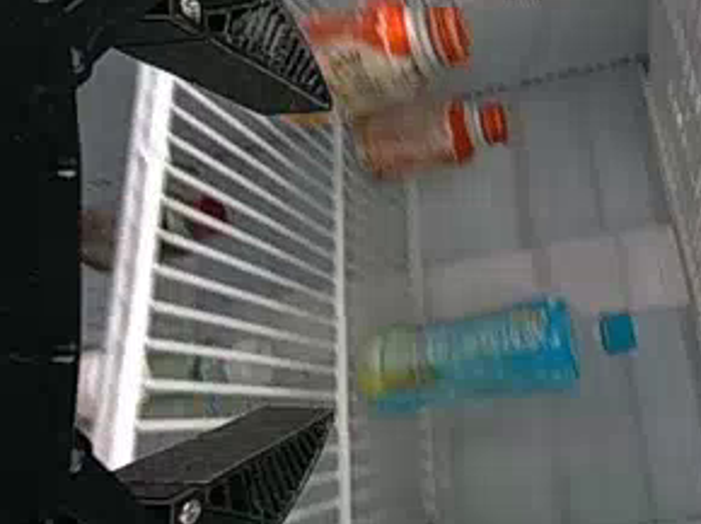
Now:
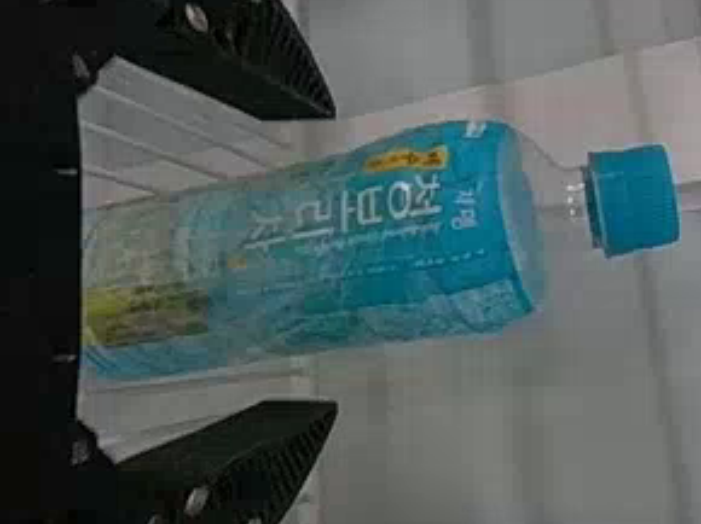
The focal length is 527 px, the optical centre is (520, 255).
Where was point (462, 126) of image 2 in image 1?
[546, 301]
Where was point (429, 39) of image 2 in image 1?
[497, 219]
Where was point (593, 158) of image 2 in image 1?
[602, 316]
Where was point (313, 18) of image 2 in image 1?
[424, 202]
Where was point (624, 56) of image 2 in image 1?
[613, 238]
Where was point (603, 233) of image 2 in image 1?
[608, 346]
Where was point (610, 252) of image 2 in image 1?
[611, 353]
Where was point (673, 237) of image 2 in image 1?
[636, 349]
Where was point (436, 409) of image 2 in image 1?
[504, 443]
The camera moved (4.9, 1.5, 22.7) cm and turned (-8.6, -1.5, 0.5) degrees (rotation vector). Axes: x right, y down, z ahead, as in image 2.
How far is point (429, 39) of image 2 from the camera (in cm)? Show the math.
In image 1: (497, 219)
Lens distortion: small
Corrected for the turn = (497, 219) rotated by (8.6, 1.5, -0.5) degrees = (510, 138)
Shift in y = 138 − 39 = 99 px
Pixels from centre = 138 − 255 = -117 px
Depth = (focal length × move down − pixels from centre × move ahead) ÷ shift = (527 × 1.5 − (-117) × 22.7) ÷ 99 = (790.5 − (-2655.9)) ÷ 99 = 3446.4 ÷ 99 = 34.8 cm
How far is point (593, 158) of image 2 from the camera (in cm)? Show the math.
In image 1: (602, 316)
Lens distortion: small
Corrected for the turn = (602, 316) rotated by (8.6, 1.5, -0.5) degrees = (616, 236)
Shift in y = 236 − 158 = 78 px
Pixels from centre = 236 − 255 = -19 px
Depth = (focal length × move down − pixels from centre × move ahead) ÷ shift = (527 × 1.5 − (-19) × 22.7) ÷ 78 = (790.5 − (-431.3)) ÷ 78 = 1221.8 ÷ 78 = 15.7 cm
